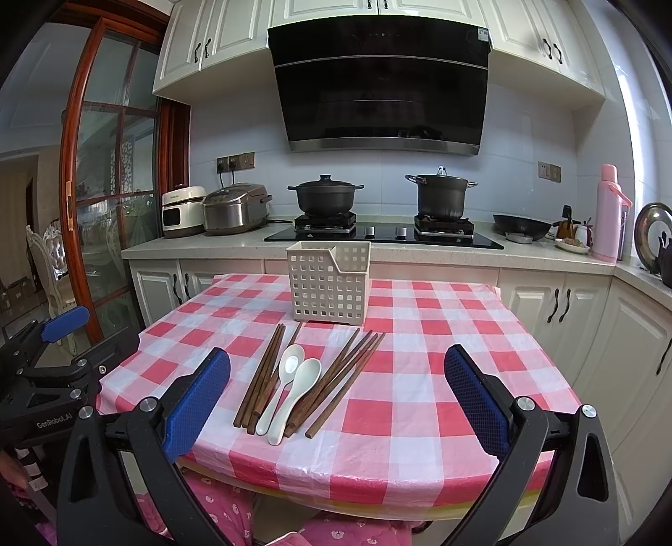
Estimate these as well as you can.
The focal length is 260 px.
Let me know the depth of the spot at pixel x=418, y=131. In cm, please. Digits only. 98.1
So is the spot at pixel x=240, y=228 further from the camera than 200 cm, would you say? no
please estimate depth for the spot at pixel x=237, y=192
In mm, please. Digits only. 998
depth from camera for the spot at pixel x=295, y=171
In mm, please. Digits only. 1259
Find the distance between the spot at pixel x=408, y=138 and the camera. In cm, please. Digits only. 101.5
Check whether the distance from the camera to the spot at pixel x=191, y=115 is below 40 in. no
